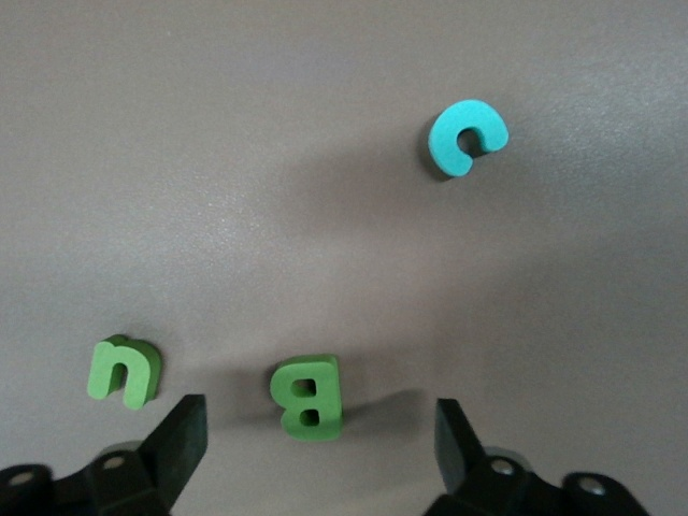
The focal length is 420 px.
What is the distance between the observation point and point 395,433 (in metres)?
0.16

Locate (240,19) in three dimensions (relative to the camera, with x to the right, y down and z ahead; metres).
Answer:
(-0.038, -0.085, 0.145)

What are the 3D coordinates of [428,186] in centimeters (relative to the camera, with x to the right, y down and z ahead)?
(2.9, -2.7, 15.0)

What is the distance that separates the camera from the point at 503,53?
143 mm

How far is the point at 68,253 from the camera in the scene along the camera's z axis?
0.16 metres

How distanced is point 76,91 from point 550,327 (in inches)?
7.67

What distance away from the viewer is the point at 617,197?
0.15m

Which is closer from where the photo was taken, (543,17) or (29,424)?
(543,17)

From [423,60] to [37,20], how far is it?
0.14 metres

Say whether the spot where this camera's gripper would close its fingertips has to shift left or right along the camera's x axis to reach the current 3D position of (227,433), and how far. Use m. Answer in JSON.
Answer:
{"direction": "left", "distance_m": 0.038}

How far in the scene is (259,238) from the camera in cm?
15.5

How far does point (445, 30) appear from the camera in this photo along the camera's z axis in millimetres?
143

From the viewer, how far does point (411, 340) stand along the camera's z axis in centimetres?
15.8

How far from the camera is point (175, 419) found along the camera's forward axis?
0.13m

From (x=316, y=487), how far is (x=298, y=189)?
4.66 inches

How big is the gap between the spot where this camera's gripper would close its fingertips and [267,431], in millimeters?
22

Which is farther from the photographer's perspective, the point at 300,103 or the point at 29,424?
the point at 29,424

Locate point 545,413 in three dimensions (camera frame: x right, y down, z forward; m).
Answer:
(0.076, 0.058, 0.159)

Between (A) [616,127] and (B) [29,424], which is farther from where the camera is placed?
(B) [29,424]

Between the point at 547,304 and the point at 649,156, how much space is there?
0.06m

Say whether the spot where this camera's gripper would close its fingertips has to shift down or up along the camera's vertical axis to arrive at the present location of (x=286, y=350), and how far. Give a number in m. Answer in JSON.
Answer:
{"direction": "up", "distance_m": 0.028}

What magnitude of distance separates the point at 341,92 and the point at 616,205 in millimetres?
106

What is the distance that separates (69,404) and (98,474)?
0.08 metres

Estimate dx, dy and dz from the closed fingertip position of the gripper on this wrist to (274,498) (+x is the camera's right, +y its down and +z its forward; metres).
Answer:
(-0.019, 0.034, 0.004)

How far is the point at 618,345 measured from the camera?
0.15 m
